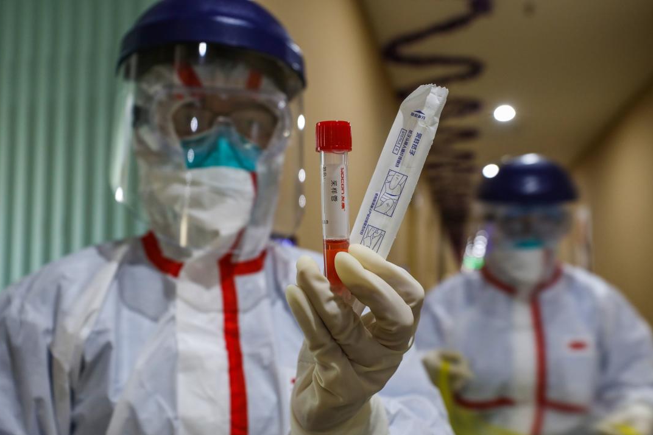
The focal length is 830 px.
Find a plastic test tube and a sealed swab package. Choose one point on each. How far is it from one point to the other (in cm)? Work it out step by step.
Plastic test tube: pixel (334, 194), depth ≈ 48.3 cm
Sealed swab package: pixel (399, 169), depth ≈ 49.0 cm
Gap in the image plane ≈ 4.1 cm
Depth gap = 49.0 - 48.3 = 0.7 cm
Total distance = sqrt(gap in the image plane^2 + depth gap^2) = sqrt(4.1^2 + 0.7^2) = 4.2 cm
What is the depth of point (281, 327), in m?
0.72
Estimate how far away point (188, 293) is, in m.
0.72
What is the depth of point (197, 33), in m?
0.69
